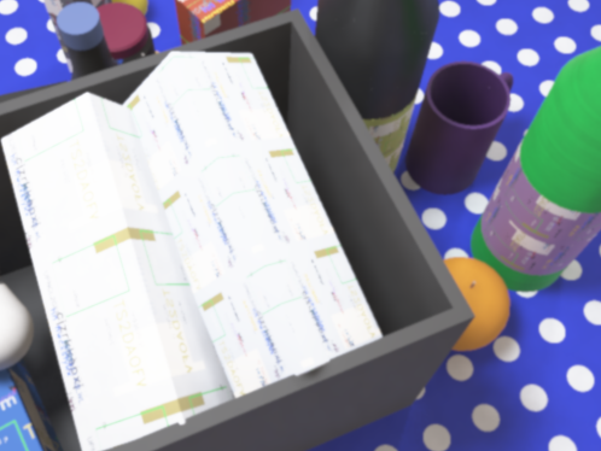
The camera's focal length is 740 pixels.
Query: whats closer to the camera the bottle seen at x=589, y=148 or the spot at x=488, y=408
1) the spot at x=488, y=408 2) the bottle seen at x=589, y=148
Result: 2
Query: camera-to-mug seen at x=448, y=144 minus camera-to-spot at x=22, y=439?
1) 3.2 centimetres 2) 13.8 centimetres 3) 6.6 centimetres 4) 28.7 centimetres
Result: 2
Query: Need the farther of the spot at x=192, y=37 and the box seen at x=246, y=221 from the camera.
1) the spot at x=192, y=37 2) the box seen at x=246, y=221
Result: 1
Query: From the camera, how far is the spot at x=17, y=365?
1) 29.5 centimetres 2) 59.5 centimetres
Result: 2
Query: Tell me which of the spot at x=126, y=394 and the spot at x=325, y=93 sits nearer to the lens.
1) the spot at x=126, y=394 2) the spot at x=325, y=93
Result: 1
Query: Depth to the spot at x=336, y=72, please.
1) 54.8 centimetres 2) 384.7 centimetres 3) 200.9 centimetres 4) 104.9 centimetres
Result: 1
